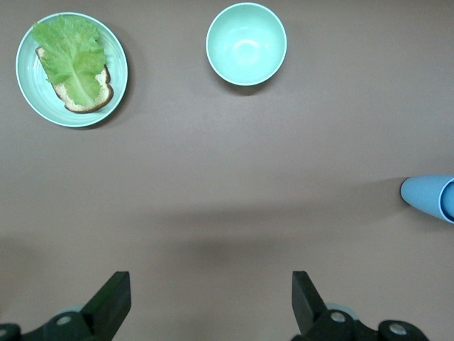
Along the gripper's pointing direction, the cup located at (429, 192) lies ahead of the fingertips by 28 cm.
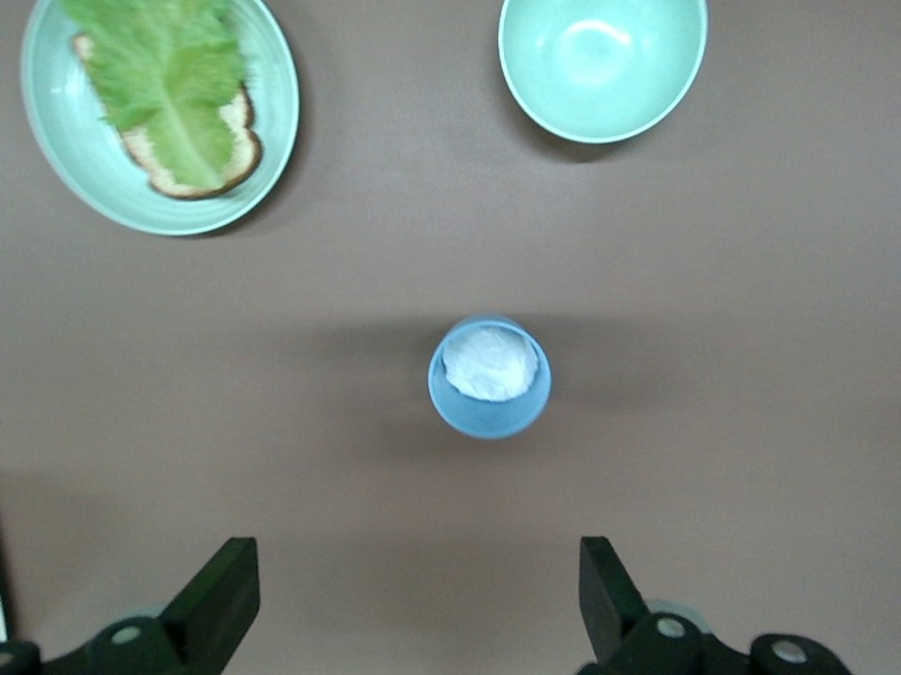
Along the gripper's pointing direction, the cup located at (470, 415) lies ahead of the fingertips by 23 cm.
